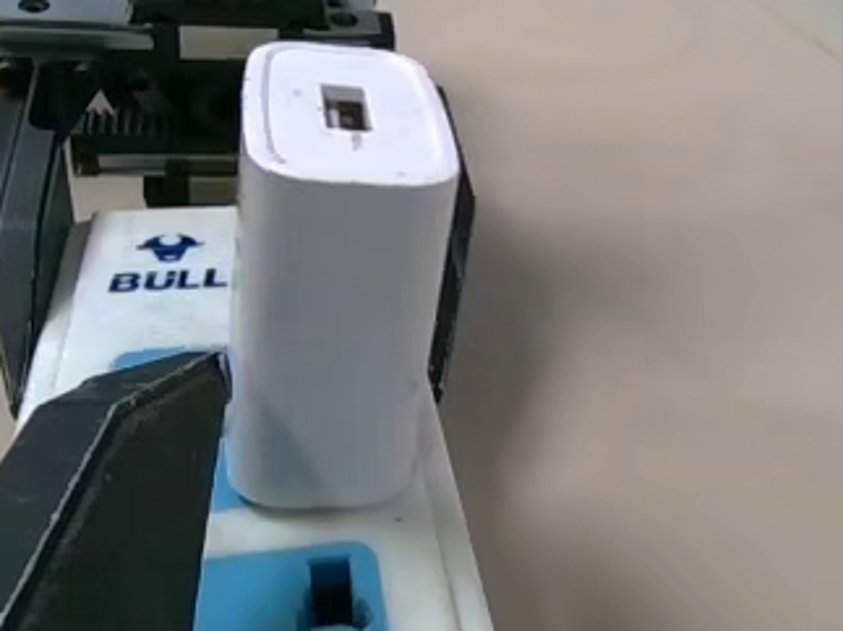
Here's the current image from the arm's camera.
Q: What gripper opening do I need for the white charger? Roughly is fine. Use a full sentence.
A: The true width of the white charger is 2 cm.
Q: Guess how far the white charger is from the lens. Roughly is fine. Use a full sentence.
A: The white charger is at a depth of 12 cm.
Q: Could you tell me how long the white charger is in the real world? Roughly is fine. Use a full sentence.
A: Physically, the white charger is about 6 cm in length.
